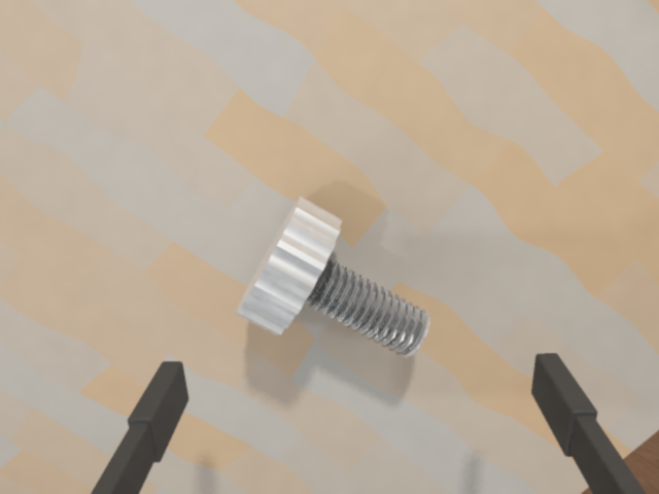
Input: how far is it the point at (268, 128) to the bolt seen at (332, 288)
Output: 66 mm.
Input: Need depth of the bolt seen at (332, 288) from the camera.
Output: 174 mm.
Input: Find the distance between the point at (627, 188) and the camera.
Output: 193 mm.
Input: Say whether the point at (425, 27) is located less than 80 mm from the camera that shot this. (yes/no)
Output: No.
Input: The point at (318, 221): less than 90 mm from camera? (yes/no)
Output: No.
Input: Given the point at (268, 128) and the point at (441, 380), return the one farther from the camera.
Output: The point at (441, 380).
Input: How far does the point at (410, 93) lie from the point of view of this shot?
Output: 183 mm.
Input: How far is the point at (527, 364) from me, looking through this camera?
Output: 219 mm.
